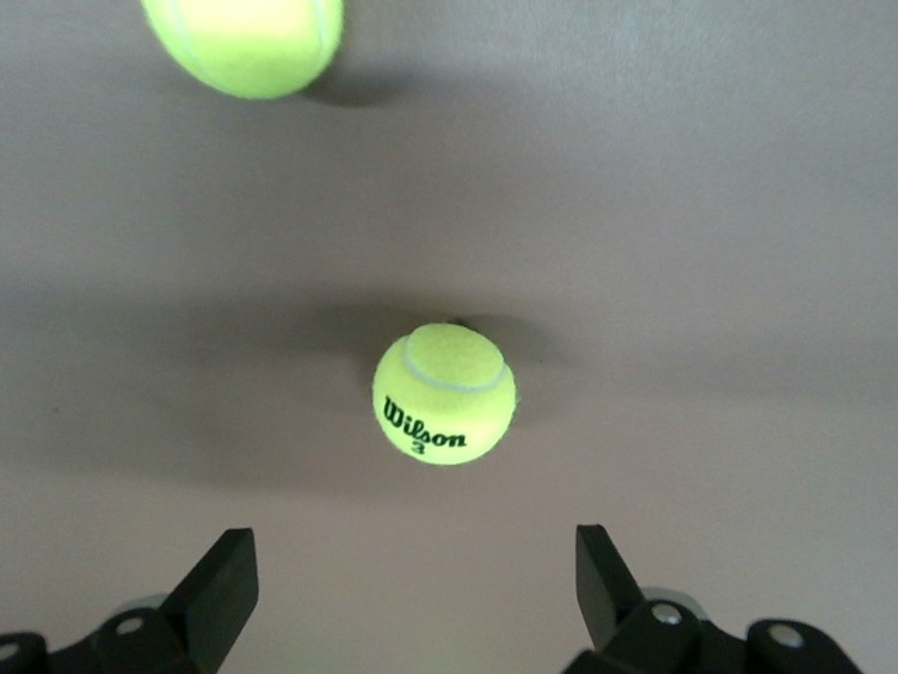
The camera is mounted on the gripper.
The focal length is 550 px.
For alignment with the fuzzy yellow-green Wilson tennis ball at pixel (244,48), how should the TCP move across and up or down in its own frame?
Left by 5.8 cm; up by 15.4 cm.

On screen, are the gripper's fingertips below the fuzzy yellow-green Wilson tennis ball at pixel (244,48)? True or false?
True.

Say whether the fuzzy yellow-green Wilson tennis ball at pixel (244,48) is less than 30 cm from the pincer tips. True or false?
True.

